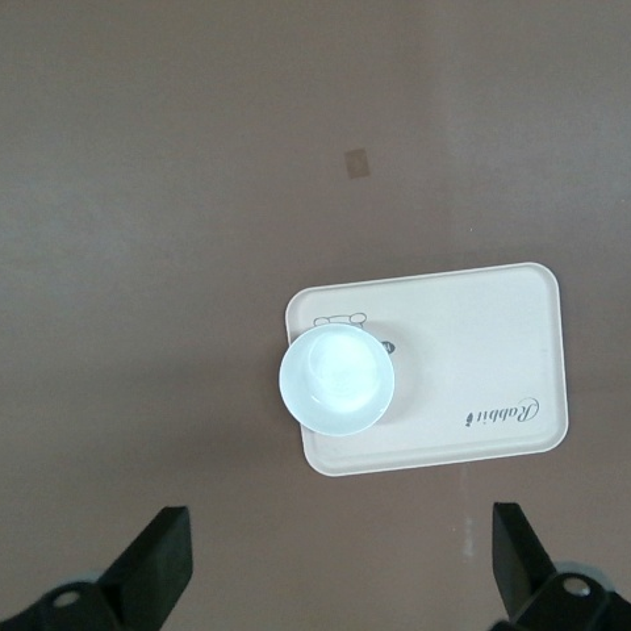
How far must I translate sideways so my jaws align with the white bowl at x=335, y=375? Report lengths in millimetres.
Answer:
35 millimetres left, more or less.
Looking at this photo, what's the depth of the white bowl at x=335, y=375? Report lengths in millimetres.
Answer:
566 millimetres from the camera.
